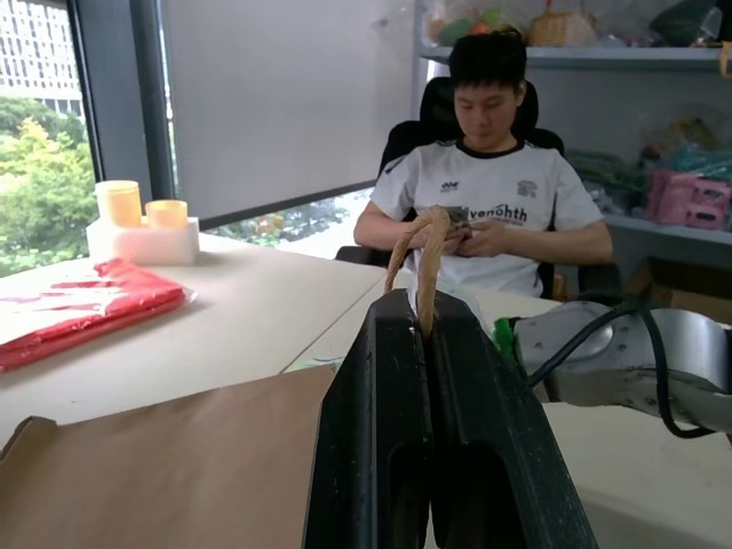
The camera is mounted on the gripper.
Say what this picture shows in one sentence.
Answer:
A black gripper holds a piece of tan cord over a table while a man sits on the other side looking down at his hands.
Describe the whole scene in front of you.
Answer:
A man in a white T-shirt sits in a black chair behind a pale table, looking down at something in his hands. Your black gripper holds a loop of tan cord, with a red plastic-wrapped item, brown paper-like material and two orange cylinders on the table. Behind are a window with trees outside and shelves filled with assorted items.
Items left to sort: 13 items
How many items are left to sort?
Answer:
13 items
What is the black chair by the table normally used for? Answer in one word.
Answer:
Sitting
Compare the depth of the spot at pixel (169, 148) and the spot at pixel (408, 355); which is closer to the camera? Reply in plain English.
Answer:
Between the spot at pixel (408, 355) and the spot at pixel (169, 148), the nearer to the camera turns out to be the spot at pixel (408, 355).
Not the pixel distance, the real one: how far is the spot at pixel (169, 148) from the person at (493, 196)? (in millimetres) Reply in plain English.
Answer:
The distance separating the spot at pixel (169, 148) and the person at (493, 196) is roughly 741 mm.
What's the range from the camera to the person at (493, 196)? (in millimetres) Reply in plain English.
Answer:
The estimated depth of the person at (493, 196) from the camera is 1059 mm.
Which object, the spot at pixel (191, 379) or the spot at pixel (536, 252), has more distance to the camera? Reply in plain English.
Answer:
When the spot at pixel (191, 379) and the spot at pixel (536, 252) are compared by camera distance, the farther is the spot at pixel (536, 252).
